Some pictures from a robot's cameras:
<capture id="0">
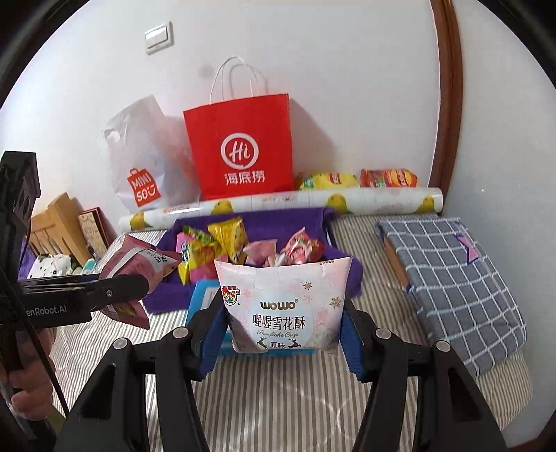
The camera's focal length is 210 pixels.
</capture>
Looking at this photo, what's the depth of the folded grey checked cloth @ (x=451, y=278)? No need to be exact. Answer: approx. 27 cm
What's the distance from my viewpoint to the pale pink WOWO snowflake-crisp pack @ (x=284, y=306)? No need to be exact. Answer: approx. 9 cm
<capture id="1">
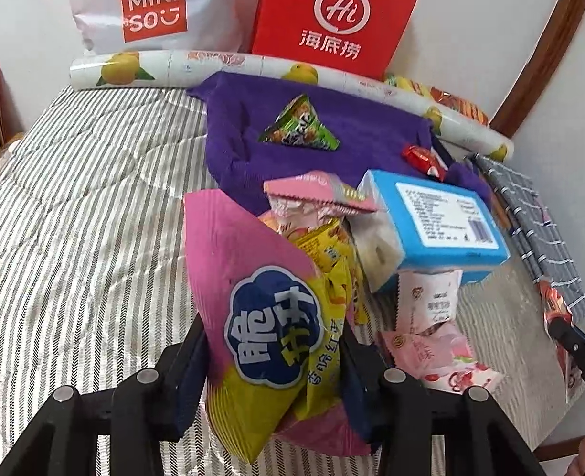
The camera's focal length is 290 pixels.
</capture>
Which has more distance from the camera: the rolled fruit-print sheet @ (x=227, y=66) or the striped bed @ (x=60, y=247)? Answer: the rolled fruit-print sheet
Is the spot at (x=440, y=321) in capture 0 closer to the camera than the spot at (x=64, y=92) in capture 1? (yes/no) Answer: yes
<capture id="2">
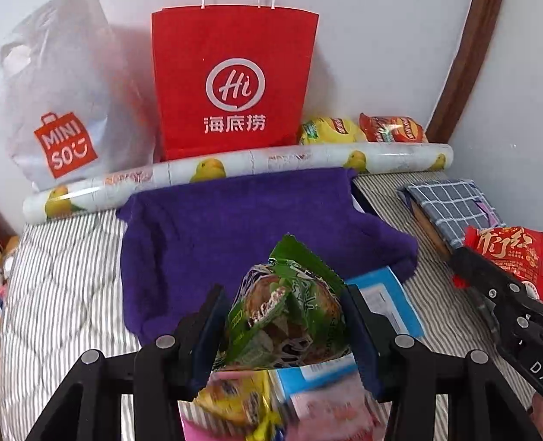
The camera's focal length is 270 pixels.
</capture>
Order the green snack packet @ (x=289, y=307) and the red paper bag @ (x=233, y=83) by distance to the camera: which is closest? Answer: the green snack packet
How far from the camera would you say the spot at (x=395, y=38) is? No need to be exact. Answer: approx. 43 cm
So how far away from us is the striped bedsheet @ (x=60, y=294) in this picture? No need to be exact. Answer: approx. 26 cm
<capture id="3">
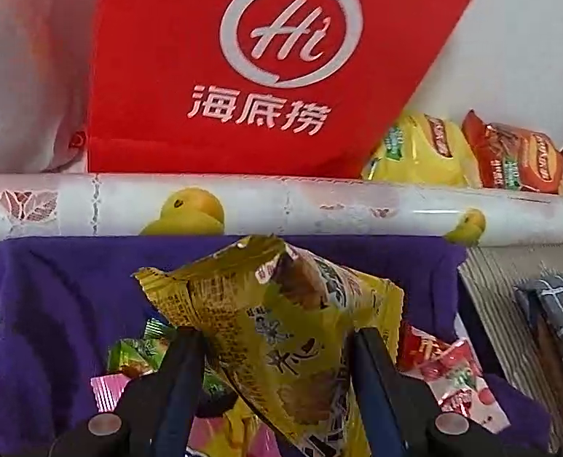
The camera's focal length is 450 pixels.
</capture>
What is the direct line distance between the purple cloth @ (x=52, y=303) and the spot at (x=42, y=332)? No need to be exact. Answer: approx. 2 cm
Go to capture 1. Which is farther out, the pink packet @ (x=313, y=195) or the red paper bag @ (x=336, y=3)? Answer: the red paper bag
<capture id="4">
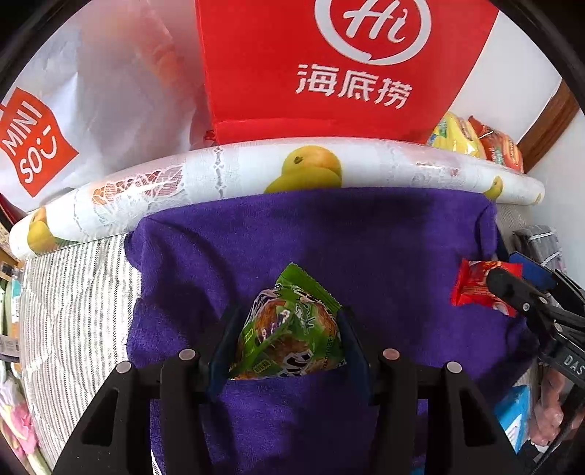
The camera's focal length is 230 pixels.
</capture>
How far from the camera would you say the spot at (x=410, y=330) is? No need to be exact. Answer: approx. 15 cm
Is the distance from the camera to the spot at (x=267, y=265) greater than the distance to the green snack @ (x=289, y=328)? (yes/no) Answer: yes
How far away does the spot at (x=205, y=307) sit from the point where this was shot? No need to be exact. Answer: approx. 14 cm
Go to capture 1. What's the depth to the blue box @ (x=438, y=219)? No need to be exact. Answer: approx. 22 cm
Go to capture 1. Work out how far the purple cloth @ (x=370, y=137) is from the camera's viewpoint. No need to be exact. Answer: approx. 39 cm
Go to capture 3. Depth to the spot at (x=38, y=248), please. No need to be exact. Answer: approx. 23 cm
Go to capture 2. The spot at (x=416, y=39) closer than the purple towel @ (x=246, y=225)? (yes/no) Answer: no
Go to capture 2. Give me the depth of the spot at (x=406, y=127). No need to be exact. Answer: approx. 54 cm
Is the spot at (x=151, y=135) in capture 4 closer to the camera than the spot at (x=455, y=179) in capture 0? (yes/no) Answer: yes
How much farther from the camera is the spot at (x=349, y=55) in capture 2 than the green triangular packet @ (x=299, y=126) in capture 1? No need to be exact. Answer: 16 cm
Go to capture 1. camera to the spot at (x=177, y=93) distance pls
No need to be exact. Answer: approx. 34 cm
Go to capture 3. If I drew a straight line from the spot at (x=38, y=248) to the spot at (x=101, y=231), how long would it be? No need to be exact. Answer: approx. 4 cm
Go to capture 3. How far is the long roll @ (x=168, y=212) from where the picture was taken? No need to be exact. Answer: approx. 26 cm
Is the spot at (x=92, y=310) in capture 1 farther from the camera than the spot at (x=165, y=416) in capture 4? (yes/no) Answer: yes
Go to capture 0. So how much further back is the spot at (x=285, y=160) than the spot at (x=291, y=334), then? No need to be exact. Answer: approx. 36 cm
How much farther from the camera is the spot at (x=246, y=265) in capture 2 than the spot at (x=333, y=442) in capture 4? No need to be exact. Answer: 21 cm
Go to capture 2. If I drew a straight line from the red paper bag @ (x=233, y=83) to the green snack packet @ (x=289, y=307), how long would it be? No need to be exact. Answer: approx. 34 cm
